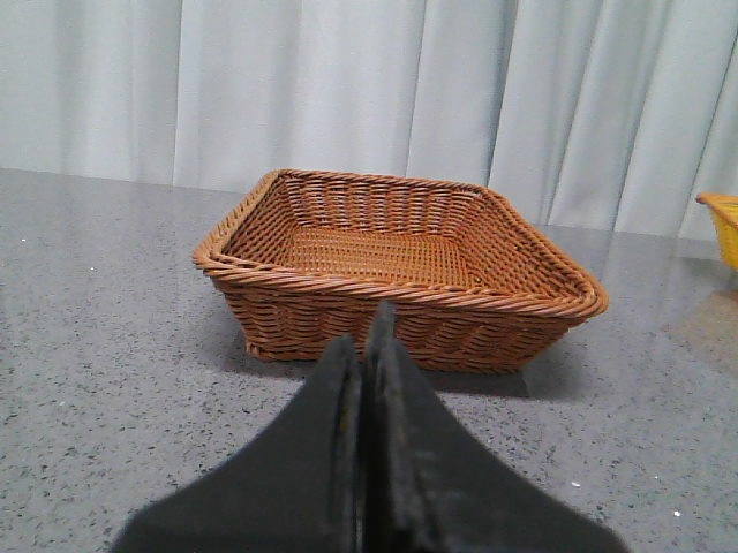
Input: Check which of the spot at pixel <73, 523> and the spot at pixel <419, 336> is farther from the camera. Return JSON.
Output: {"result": "spot at pixel <419, 336>"}
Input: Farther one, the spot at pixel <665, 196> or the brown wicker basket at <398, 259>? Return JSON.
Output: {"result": "spot at pixel <665, 196>"}
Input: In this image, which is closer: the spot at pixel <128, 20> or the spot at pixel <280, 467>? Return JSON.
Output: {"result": "spot at pixel <280, 467>"}
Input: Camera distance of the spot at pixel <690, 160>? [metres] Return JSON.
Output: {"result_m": 0.78}
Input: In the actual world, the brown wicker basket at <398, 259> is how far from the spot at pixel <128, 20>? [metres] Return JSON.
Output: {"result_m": 0.48}
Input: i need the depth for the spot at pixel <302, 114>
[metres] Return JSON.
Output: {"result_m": 0.76}
